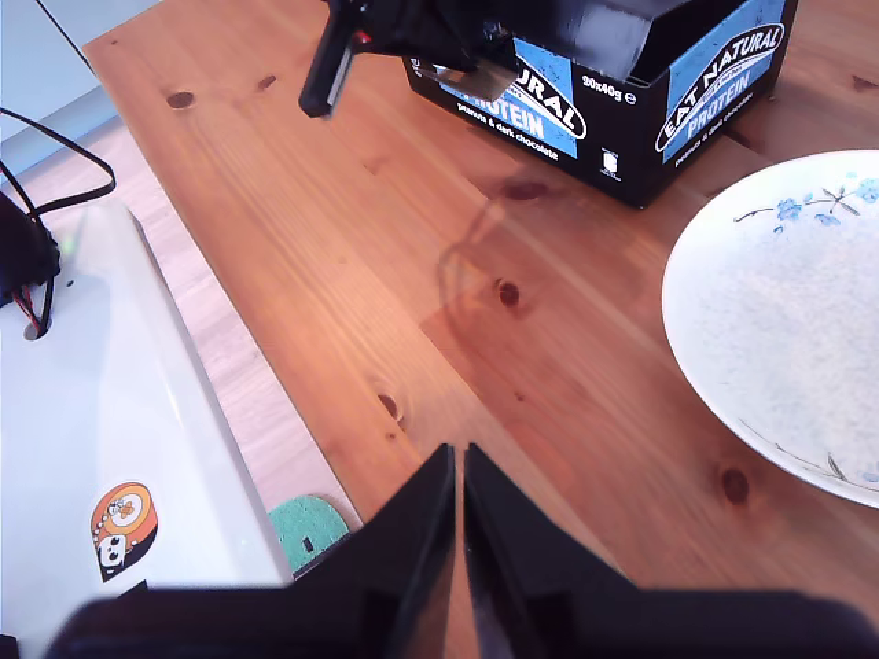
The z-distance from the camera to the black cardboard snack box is 33.7 cm.
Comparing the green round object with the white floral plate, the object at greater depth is the green round object.
